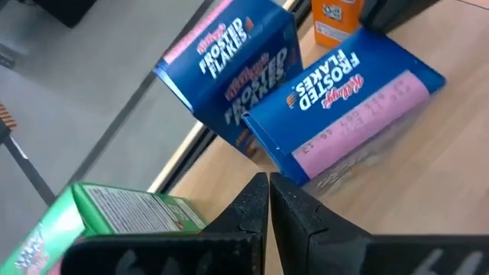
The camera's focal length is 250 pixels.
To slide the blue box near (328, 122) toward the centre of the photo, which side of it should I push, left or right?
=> right
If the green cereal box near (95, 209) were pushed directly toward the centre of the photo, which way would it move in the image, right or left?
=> right
